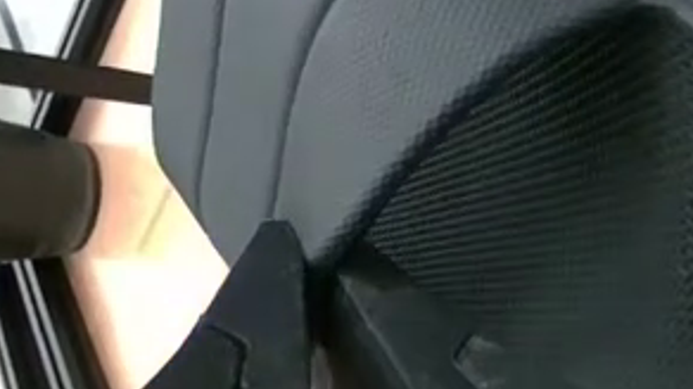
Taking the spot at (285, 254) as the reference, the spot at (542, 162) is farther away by 0.026m.
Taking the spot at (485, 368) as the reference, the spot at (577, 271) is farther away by 0.058m.
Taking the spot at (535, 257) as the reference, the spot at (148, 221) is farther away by 0.242m.
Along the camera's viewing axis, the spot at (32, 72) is 0.274m out.
